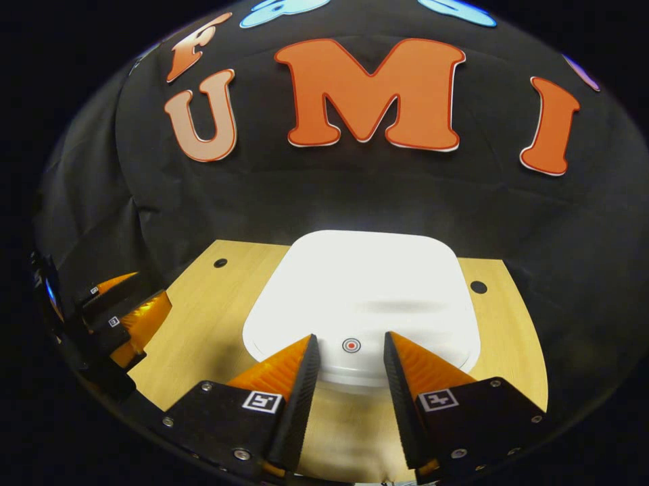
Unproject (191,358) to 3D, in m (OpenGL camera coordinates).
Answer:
(-0.354, -0.328, -0.399)

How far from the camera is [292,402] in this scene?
7.0 cm

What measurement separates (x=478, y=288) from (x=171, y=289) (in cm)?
101.1

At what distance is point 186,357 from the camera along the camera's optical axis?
40.1 centimetres

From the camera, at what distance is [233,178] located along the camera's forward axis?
541 millimetres

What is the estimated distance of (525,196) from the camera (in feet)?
1.095

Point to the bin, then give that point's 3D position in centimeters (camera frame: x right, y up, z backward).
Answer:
[478, 287], at (42.8, -14.1, -48.3)

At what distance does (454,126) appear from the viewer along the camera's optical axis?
0.957ft

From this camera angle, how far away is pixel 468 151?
322mm

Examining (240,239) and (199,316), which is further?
(240,239)

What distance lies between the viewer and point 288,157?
0.454 m

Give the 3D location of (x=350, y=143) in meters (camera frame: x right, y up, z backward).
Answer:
(0.047, 0.226, -0.388)

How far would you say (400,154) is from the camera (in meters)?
0.381

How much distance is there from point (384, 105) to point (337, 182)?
228 millimetres

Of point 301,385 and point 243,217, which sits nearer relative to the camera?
point 301,385

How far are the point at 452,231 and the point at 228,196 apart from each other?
0.646 meters

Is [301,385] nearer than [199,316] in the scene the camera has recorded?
Yes

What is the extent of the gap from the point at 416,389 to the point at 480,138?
0.458 m
